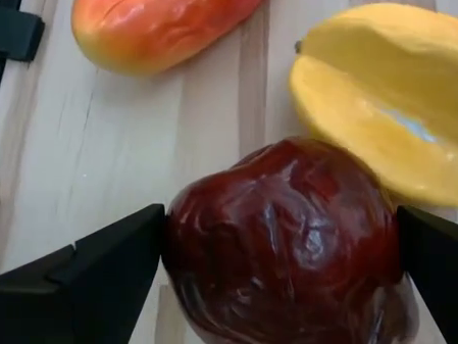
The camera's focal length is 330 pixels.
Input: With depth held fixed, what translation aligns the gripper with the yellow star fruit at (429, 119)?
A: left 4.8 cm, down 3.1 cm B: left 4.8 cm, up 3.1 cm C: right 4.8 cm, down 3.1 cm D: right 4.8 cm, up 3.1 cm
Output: D
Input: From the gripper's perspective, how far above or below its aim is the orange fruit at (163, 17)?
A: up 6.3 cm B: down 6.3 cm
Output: A
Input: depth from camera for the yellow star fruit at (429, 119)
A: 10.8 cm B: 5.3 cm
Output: A
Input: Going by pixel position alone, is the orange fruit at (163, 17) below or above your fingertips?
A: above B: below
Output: A
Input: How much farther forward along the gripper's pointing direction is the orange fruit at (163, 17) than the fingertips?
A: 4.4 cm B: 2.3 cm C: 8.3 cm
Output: A
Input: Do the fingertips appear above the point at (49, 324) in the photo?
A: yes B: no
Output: A
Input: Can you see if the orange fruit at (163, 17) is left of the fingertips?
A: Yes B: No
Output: A
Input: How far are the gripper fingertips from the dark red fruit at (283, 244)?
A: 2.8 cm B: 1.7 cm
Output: A
